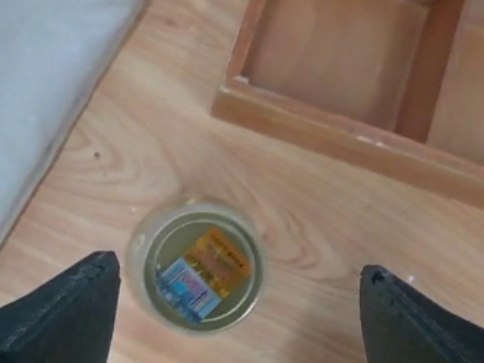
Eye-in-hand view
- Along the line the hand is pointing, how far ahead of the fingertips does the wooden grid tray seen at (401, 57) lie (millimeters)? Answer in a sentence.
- The remaining forward travel before the fingers are even with the wooden grid tray seen at (401, 57) is 157 millimeters.
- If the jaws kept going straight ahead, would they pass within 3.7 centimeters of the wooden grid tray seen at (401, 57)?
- no
